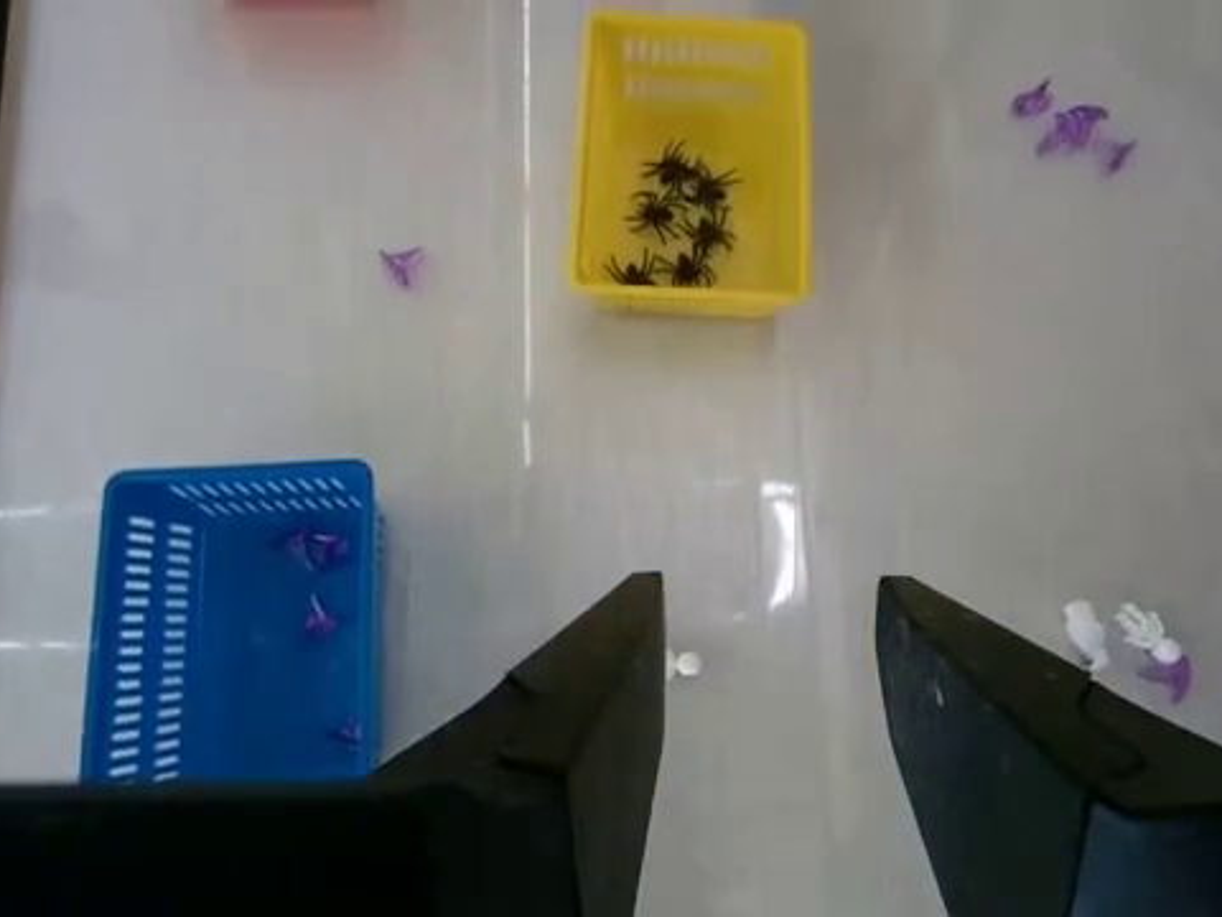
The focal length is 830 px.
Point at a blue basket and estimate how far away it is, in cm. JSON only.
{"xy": [230, 676], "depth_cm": 38.8}
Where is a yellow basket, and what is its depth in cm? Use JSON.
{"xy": [696, 80], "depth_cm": 44.6}
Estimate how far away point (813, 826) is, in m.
0.39
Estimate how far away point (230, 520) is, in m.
0.40
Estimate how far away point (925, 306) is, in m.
0.45
